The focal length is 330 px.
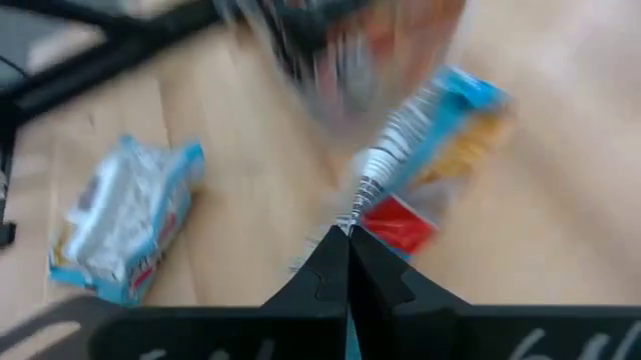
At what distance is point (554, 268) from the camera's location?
19.7 centimetres

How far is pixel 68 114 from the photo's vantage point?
394 millimetres

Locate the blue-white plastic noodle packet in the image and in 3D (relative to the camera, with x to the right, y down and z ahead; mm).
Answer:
(426, 150), at (47, -13, 143)

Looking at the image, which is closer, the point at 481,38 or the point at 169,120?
the point at 481,38

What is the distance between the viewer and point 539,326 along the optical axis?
0.03 metres

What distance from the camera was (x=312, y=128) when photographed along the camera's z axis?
0.954ft

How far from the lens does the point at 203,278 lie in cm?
24.8

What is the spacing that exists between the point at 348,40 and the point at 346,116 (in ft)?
0.22

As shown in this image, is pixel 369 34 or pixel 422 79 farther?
pixel 422 79

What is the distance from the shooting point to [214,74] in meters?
0.36

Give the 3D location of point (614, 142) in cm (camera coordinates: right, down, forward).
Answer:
(20.4, -2.6, 22.2)

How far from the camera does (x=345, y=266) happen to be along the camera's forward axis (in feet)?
0.24

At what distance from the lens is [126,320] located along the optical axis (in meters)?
0.03

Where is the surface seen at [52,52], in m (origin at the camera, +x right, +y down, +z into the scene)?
(-0.377, -0.182, 0.456)

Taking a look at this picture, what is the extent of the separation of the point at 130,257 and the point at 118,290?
24 mm

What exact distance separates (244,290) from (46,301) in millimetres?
181

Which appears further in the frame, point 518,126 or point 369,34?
point 518,126

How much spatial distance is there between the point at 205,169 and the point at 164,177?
0.05 meters
